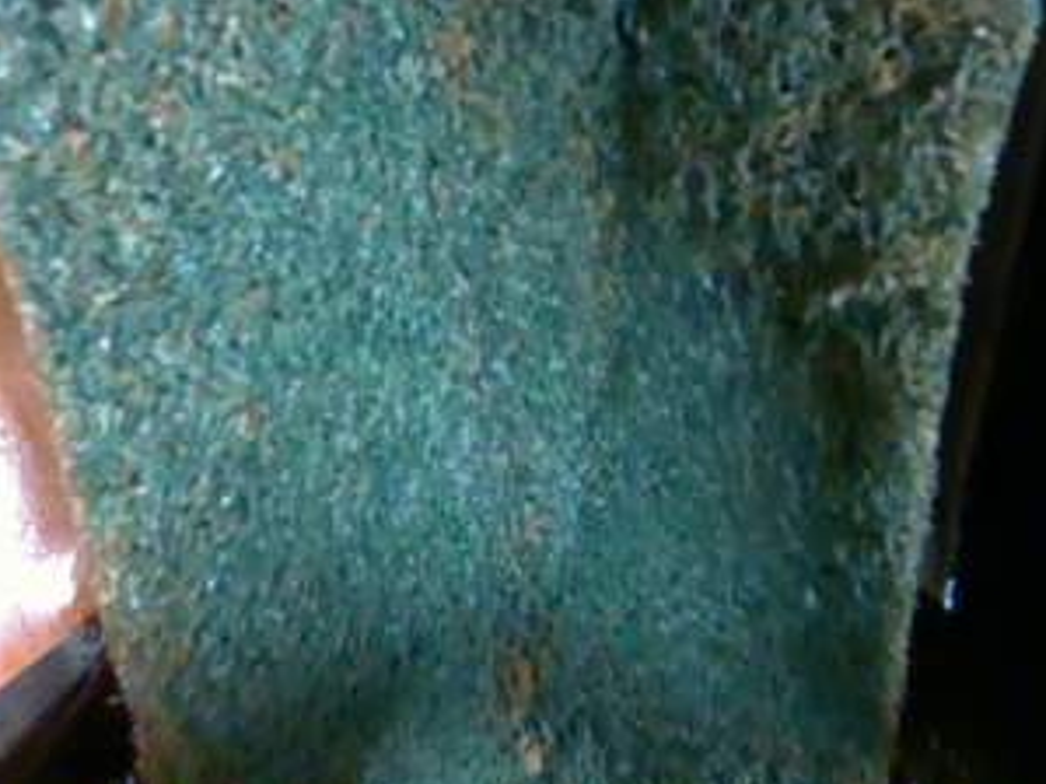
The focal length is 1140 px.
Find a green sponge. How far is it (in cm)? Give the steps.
Position in the image: (495, 302)
Edges: (22, 313), (960, 313)
Apparent size = 960 - 22 = 938 px
True size ≈ 5.7 cm
Depth = focal length · true size / apparent size = 1140 · 5.7 / 938 = 6.9 cm
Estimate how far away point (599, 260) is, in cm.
7.1
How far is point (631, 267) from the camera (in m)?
0.07
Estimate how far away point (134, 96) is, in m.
0.07
